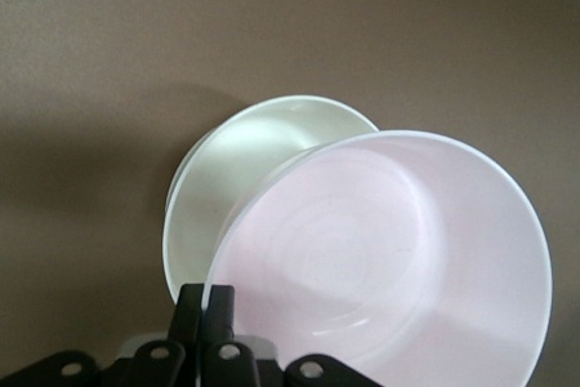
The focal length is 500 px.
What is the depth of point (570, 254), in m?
0.344
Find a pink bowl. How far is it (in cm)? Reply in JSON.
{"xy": [388, 262], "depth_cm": 19.1}
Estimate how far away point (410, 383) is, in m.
0.178
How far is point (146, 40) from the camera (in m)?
0.219
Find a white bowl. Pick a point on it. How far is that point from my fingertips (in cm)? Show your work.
Where the fingertips would meet: at (205, 314), depth ~ 16.4 cm
White bowl: at (233, 172), depth ~ 24.0 cm
Forward = object depth - fingertip depth = 24.0 - 16.4 = 7.6 cm
Right of the fingertips ~ 0.9 cm
Down from the fingertips ~ -4.0 cm
Distance = sqrt(forward**2 + right**2 + down**2) = sqrt(7.6**2 + 0.9**2 + (-4.0)**2) = 8.6 cm
